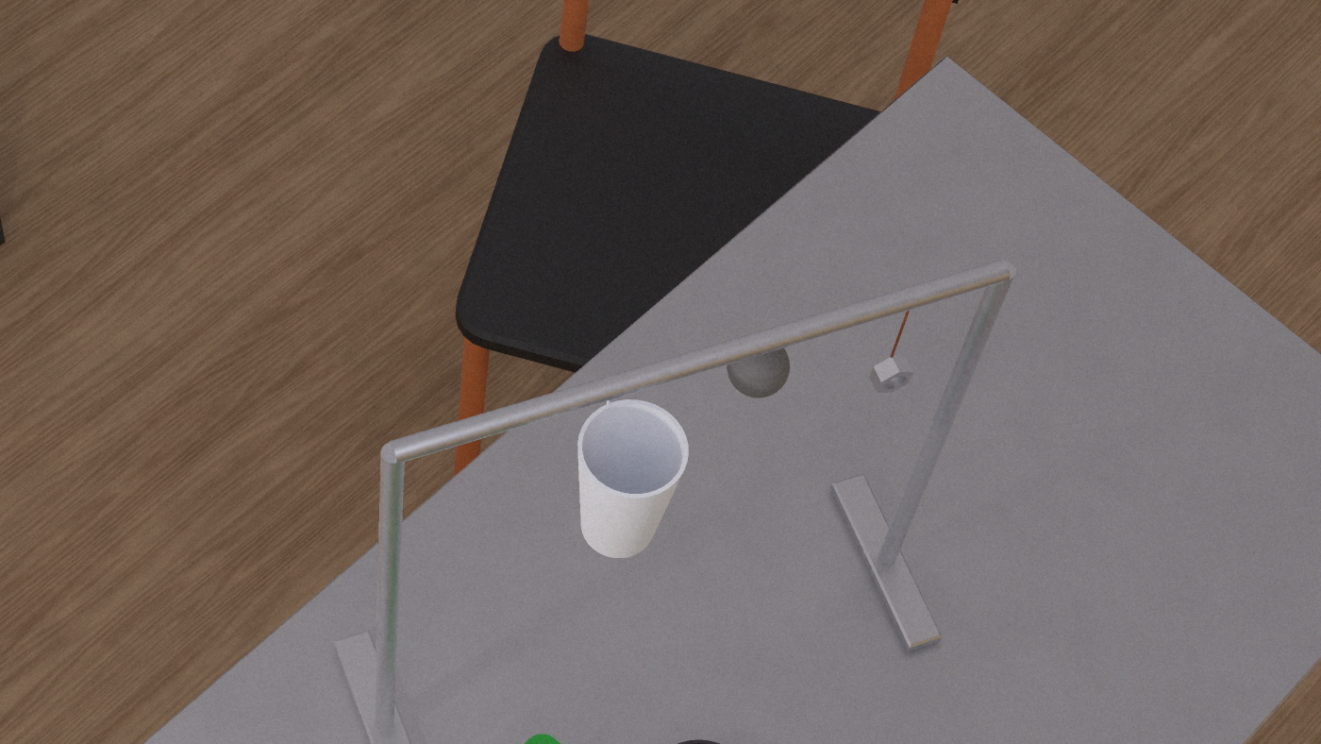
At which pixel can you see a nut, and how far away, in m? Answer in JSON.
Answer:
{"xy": [891, 374], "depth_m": 1.839}

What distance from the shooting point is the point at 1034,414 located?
2.283m

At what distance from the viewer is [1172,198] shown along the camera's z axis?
350.1 centimetres

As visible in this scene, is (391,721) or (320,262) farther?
(320,262)

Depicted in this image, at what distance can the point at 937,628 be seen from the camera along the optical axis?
2.159 m

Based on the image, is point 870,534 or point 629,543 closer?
point 629,543

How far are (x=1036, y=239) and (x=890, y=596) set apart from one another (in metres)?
0.398

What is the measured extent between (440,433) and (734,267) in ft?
2.276

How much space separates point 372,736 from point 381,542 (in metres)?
0.334

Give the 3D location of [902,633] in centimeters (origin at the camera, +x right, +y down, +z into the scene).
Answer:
(19.9, 21.4, 215.5)

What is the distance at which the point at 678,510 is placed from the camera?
220.1 centimetres

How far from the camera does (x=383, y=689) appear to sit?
1.990m

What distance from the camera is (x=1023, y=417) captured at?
2.280m

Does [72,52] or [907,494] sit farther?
[72,52]

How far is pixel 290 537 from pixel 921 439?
1.098 m

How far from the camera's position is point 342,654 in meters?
2.092

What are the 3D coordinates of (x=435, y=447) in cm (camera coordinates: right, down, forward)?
(-14.4, 4.8, 167.6)

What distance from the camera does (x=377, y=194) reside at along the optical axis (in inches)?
132.82
